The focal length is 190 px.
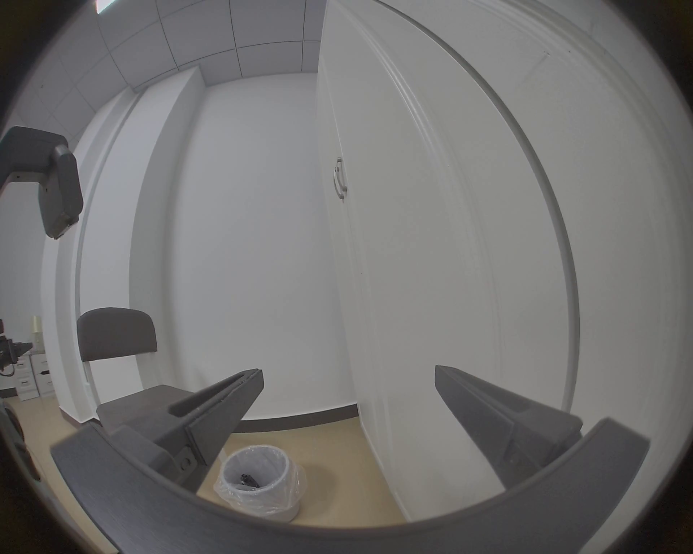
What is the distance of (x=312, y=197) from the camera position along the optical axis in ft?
3.56

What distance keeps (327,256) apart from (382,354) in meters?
0.77

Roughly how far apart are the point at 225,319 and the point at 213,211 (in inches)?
25.87

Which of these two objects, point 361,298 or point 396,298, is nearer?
point 396,298

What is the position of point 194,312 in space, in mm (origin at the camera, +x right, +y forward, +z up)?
(-871, 874, -200)

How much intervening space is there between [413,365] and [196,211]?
136.1 cm

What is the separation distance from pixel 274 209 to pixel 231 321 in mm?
688

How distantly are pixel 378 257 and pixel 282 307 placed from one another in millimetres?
794

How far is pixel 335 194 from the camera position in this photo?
1.944ft

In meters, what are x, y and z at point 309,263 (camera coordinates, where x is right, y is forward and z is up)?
(-0.205, 1.031, 0.078)

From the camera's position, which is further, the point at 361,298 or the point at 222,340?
the point at 222,340

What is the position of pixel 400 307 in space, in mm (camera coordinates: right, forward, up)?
(77, 263, -43)

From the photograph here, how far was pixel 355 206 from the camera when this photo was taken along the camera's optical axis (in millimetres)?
404

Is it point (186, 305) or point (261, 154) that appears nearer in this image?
point (186, 305)

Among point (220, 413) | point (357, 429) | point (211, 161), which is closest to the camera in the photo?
point (220, 413)

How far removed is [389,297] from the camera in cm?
29.7

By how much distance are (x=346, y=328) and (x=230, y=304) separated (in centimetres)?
67.2

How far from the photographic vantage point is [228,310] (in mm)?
916

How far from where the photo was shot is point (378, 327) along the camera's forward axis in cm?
36.3

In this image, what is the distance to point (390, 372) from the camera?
1.066 ft

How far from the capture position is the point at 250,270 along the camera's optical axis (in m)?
0.97

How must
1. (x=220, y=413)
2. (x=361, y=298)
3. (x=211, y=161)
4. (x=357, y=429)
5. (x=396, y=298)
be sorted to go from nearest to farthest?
1. (x=220, y=413)
2. (x=396, y=298)
3. (x=361, y=298)
4. (x=357, y=429)
5. (x=211, y=161)

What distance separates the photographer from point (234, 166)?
1.01 metres
